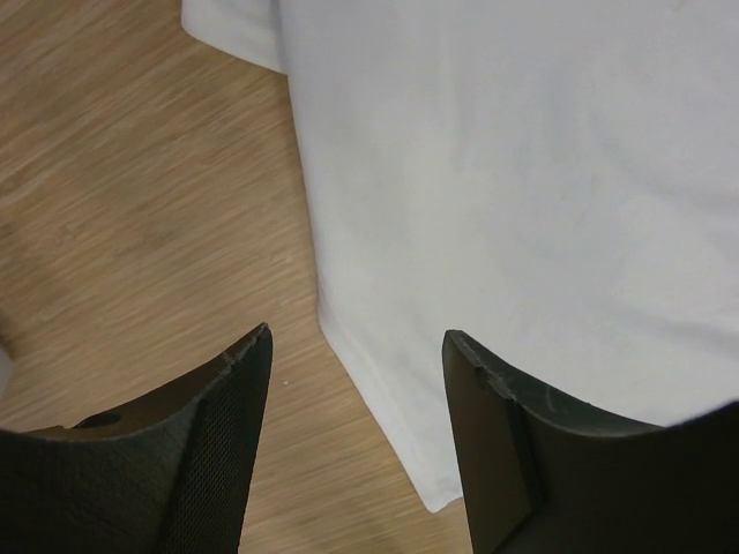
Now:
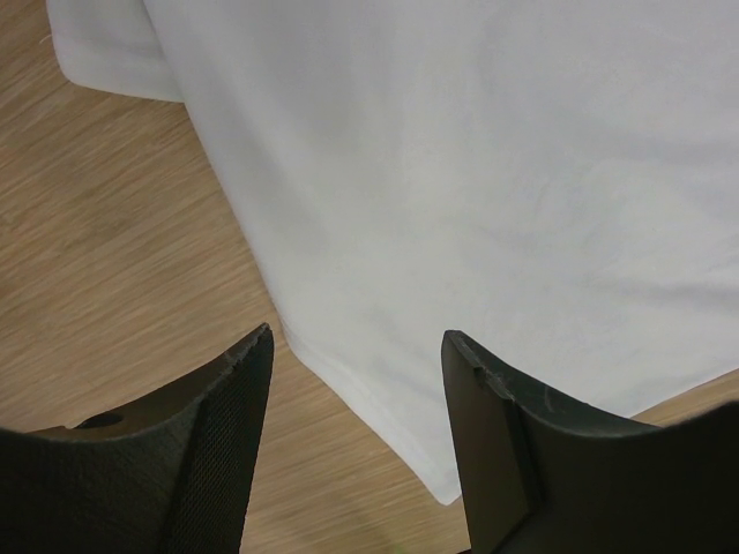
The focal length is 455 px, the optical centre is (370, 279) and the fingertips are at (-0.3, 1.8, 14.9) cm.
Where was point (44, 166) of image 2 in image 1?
[107, 182]
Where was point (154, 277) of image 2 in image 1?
[193, 284]
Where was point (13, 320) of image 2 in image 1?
[65, 320]
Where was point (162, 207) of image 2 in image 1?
[206, 219]
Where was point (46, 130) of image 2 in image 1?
[111, 151]
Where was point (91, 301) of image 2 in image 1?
[136, 305]
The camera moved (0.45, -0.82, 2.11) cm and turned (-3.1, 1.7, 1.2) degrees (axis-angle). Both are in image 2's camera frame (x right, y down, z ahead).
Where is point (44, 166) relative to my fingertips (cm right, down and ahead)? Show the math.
Match in image 1: (107, 182)
Lens distortion: small
Without the rotation = (107, 182) rotated by (3.1, -1.7, -1.2) degrees = (83, 160)
Disparity in x = 83 - 44 = 39 px
Pixels from centre = 83 - 370 = -287 px
Depth = (focal length * move right - pixels from centre * move ahead) / disparity = (455 * 0.45 - (-287) * 2.11) / 39 = (204.75 - (-605.57)) / 39 = 810.32 / 39 = 20.8 cm
Right of the camera ~ -15.1 cm
Down from the camera ~ -5.2 cm
From the fingertips = (right, down, depth) - fingertips = (-15.1, -5.2, 20.8) - (-0.3, 1.8, 14.9) = (-14.8, -7.0, 5.9) cm
Between the fingers? no
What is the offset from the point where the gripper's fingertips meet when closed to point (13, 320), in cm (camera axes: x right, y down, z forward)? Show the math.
Match in image 1: (65, 320)
Lens distortion: small
Without the rotation = (65, 320) rotated by (3.1, -1.7, -1.2) degrees = (47, 302)
Disparity in x = 47 - 13 = 34 px
Pixels from centre = 47 - 370 = -323 px
Depth = (focal length * move right - pixels from centre * move ahead) / disparity = (455 * 0.45 - (-323) * 2.11) / 34 = (204.75 - (-681.53)) / 34 = 886.28 / 34 = 26.1 cm
Right of the camera ~ -20.8 cm
Down from the camera ~ 2.4 cm
From the fingertips = (right, down, depth) - fingertips = (-20.8, 2.4, 26.1) - (-0.3, 1.8, 14.9) = (-20.5, 0.6, 11.2) cm
Between the fingers? no
